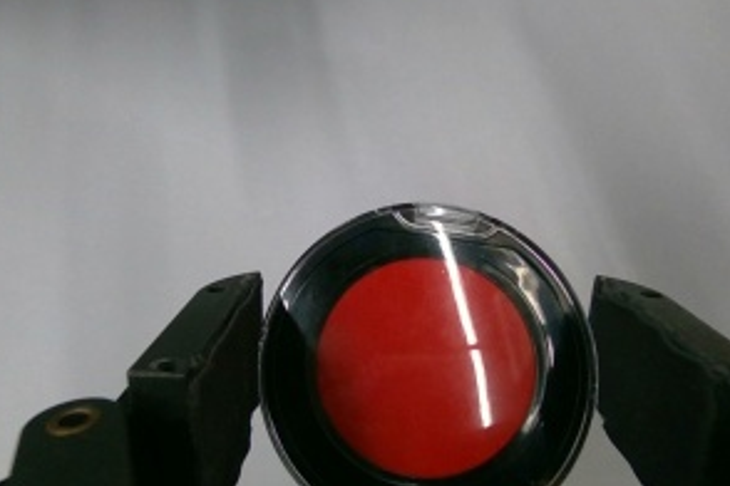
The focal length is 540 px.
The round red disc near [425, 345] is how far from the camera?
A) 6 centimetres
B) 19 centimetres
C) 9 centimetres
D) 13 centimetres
C) 9 centimetres
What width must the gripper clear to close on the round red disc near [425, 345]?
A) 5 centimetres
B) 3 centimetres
B) 3 centimetres
